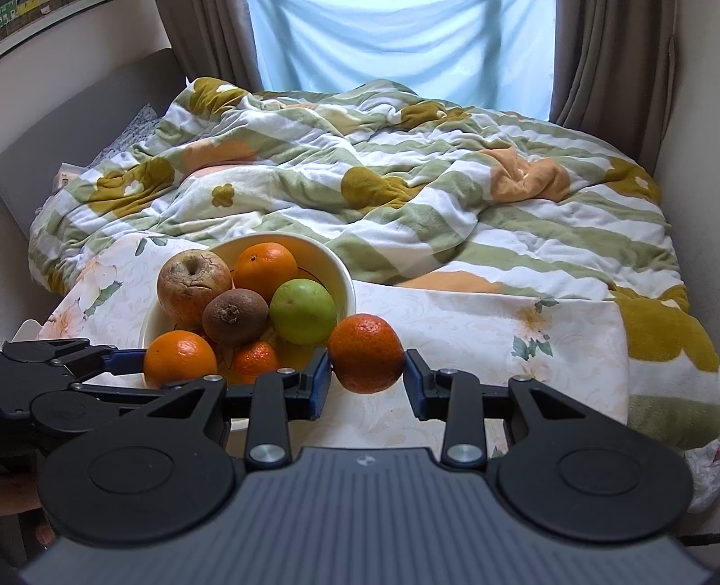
Which way should the gripper drift, right or left, to bump into the kiwi?
(1) left
(2) right
1
Want the kiwi closer to the image centre? Push it from which side, right or left?
(1) left
(2) right
1
